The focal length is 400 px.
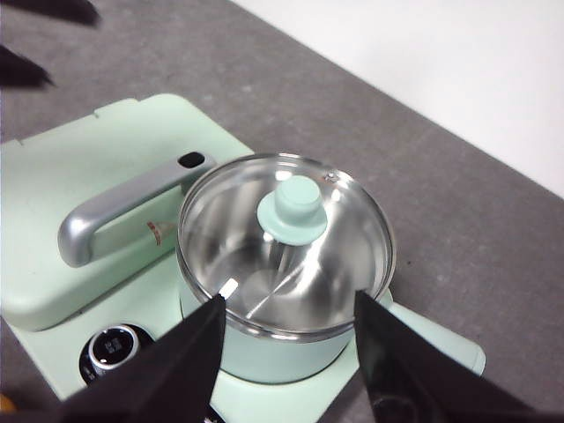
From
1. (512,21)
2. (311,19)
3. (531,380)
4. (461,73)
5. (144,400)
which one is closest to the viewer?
(144,400)

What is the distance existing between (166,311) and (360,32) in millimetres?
592

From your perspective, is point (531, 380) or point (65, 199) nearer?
point (65, 199)

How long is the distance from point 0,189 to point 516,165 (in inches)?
26.63

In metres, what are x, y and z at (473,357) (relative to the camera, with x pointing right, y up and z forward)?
(0.126, -0.100, 0.272)

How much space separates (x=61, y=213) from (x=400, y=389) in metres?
0.322

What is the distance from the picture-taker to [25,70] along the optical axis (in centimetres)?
19.2

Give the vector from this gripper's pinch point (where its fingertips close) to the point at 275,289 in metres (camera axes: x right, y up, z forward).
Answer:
(-0.013, -0.041, 0.233)

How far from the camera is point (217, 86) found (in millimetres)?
647

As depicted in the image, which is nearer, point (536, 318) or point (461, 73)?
point (536, 318)

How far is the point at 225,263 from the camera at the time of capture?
1.129 ft

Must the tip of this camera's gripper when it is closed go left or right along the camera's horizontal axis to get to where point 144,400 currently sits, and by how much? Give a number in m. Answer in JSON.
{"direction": "left", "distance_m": 0.026}

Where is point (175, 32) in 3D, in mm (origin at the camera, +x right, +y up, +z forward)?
(-208, 329, 736)

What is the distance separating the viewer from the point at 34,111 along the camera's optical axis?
530 millimetres

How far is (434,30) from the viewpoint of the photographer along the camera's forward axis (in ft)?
2.023

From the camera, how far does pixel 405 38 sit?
2.144ft

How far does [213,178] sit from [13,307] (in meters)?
0.166

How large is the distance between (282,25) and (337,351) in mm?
702

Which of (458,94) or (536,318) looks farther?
(458,94)

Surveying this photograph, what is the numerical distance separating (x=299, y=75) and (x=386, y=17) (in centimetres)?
17.0

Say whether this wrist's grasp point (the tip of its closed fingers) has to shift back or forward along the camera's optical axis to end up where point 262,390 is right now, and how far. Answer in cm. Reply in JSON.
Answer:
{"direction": "forward", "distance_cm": 17.4}

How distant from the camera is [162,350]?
0.087 metres

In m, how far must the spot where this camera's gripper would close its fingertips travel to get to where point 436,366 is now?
0.052

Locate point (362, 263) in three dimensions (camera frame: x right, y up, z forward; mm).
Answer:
(57, -41, 306)

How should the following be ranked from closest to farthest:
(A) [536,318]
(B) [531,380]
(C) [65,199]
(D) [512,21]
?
(C) [65,199], (B) [531,380], (A) [536,318], (D) [512,21]

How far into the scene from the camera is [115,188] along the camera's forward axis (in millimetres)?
305

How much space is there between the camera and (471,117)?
645mm
